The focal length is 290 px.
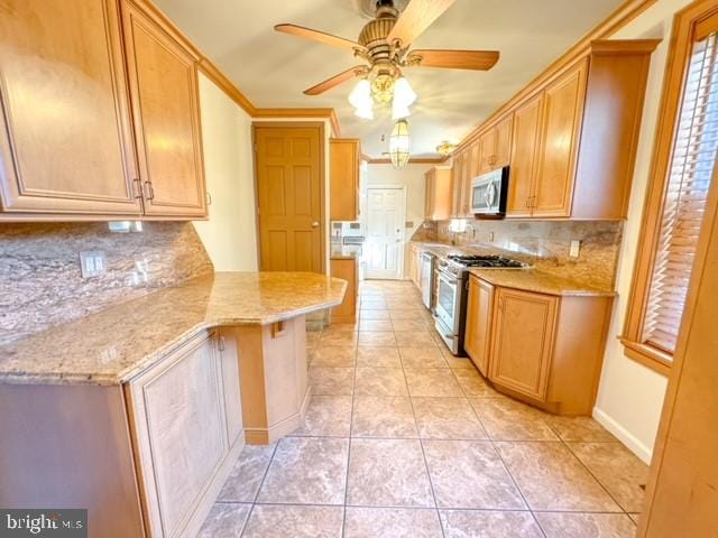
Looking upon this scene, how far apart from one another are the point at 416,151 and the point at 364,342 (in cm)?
344

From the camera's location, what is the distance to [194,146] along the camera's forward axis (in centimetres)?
167

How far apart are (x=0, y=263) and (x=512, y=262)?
335cm

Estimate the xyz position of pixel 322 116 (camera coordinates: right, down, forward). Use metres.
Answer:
(-0.40, -1.67, 3.20)

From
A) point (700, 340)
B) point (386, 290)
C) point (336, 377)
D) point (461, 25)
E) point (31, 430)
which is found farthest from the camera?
point (386, 290)

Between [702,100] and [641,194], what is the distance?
1.55 feet

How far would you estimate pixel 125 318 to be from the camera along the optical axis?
4.23 ft

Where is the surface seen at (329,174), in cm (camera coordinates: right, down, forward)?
(-35, -112, 346)

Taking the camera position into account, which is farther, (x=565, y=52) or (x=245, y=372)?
(x=565, y=52)

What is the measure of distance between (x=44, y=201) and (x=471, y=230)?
4413 millimetres

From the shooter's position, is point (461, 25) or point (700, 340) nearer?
point (700, 340)

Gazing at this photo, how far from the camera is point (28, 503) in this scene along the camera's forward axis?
99cm

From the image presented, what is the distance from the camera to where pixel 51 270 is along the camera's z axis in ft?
3.95

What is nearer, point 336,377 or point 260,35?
point 260,35

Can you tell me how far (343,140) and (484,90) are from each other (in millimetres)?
1544

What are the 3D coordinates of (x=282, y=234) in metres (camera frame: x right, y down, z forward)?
(-0.91, -0.40, 3.46)

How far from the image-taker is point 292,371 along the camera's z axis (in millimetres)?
1843

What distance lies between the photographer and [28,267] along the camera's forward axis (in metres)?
1.13

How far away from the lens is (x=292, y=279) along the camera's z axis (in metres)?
2.08

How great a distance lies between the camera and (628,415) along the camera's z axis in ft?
5.80

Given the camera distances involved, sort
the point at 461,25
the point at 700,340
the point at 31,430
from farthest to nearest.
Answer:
1. the point at 461,25
2. the point at 31,430
3. the point at 700,340

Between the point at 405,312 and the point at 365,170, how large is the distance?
10.1 ft

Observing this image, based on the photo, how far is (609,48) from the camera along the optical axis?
5.33ft
